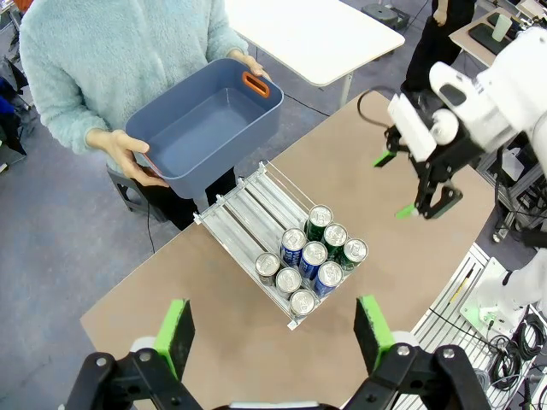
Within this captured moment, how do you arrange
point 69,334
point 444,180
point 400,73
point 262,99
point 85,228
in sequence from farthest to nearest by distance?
1. point 400,73
2. point 85,228
3. point 69,334
4. point 262,99
5. point 444,180

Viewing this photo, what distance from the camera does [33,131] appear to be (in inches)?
81.74

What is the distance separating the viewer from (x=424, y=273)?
737 mm

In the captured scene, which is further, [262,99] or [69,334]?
[69,334]

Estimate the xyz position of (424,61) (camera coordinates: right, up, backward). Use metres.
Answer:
(1.062, 1.039, -1.846)

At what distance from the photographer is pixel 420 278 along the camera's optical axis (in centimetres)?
73.2

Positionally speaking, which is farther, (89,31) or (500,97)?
(89,31)

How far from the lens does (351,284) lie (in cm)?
72.8

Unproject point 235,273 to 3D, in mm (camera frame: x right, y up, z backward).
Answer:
(-98, -165, -740)

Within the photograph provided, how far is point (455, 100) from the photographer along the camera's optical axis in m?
0.291

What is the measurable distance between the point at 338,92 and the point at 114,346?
217.7 centimetres

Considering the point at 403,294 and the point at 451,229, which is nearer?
the point at 403,294

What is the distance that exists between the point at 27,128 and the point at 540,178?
14.094 ft

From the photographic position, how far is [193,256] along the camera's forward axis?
0.757 meters

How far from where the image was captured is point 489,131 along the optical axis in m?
0.287

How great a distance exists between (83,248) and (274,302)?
1516 millimetres

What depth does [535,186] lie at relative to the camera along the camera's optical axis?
172.6 centimetres

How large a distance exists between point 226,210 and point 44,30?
0.621 m

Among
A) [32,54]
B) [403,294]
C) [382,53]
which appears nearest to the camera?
[32,54]

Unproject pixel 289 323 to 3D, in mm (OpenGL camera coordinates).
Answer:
(33, -274, -687)

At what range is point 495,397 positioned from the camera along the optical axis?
0.672m

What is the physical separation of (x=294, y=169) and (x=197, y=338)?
520 millimetres

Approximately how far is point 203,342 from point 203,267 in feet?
0.615
